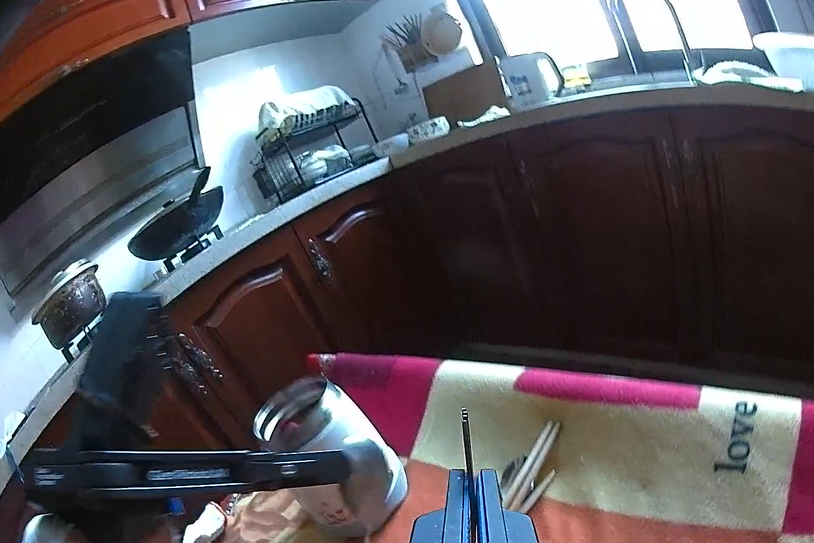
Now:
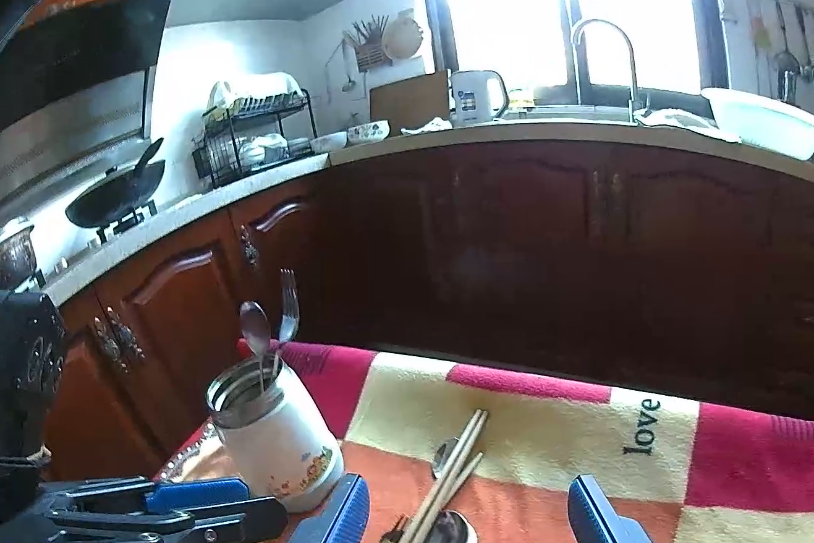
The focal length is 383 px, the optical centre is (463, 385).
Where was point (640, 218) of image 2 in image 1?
[719, 187]
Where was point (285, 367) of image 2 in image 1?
[331, 388]
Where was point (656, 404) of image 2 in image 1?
[751, 408]
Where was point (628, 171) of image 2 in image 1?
[697, 135]
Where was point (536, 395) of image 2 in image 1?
[614, 403]
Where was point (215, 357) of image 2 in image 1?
[296, 371]
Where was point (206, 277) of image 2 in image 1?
[278, 294]
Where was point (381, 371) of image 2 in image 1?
[445, 382]
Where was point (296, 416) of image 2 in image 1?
[346, 438]
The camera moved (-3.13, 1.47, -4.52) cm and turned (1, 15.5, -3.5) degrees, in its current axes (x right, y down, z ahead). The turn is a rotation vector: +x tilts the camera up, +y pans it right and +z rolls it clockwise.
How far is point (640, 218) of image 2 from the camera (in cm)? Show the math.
In image 1: (719, 187)
Lens distortion: too large to triangulate
Depth by eye: about 76.1 cm
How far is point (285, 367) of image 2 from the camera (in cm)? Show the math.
In image 1: (331, 388)
Lens distortion: too large to triangulate
Depth by eye: about 30.6 cm
